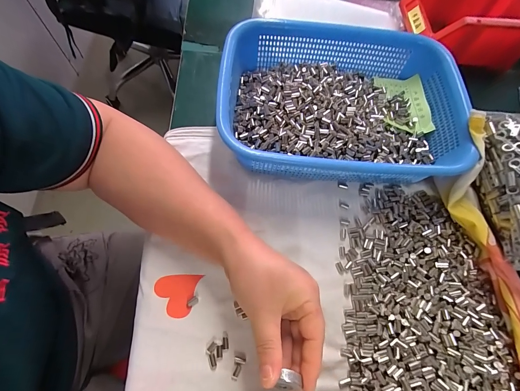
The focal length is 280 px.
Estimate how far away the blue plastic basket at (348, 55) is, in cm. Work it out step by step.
Edge pixels: (217, 89), (472, 108)
Real span ≈ 31.6 cm
Apparent span = √((472 − 217)² + (108 − 89)²) = 256 px
Distance = focal length × real span / apparent span = 280 × 31.6 / 256 = 34.6 cm
